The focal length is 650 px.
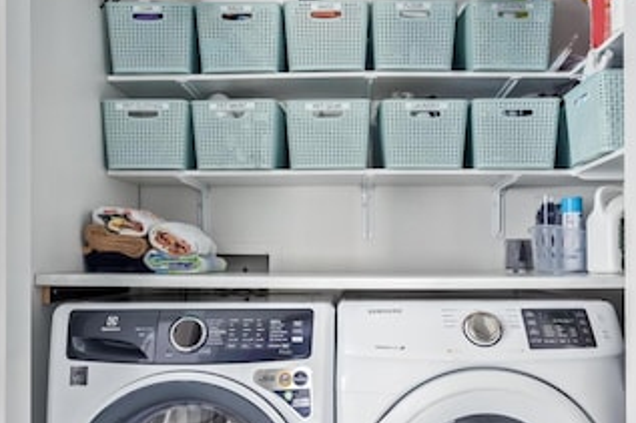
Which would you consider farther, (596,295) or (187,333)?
(596,295)

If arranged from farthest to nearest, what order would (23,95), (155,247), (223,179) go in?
(223,179), (155,247), (23,95)

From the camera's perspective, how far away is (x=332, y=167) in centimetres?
201

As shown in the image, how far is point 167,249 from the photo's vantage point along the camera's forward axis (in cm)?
180

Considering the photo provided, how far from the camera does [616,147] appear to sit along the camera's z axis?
161 cm

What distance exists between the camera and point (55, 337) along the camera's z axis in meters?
1.53

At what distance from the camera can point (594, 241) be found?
1.85 meters

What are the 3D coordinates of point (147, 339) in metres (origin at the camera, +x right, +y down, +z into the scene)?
(-0.40, 0.30, 1.51)

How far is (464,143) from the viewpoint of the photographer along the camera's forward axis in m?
2.04

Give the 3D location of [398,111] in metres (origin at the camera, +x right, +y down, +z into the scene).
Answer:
(0.25, -0.30, 2.00)

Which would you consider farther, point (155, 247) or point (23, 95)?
point (155, 247)

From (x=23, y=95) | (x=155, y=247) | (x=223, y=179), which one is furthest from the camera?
(x=223, y=179)

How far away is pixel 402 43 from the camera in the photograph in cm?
197

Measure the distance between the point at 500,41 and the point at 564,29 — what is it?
0.62m

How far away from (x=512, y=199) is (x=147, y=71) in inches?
52.5

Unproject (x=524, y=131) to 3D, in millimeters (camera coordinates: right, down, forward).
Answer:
(630, -241, 1983)

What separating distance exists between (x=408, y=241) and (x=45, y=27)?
4.43ft

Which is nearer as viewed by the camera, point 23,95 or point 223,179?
point 23,95

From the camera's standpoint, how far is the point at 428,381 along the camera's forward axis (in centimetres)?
144

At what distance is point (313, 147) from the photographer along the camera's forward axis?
201cm

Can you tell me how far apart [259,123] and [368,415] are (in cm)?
96

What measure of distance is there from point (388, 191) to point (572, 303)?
96cm

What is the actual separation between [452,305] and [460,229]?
858mm
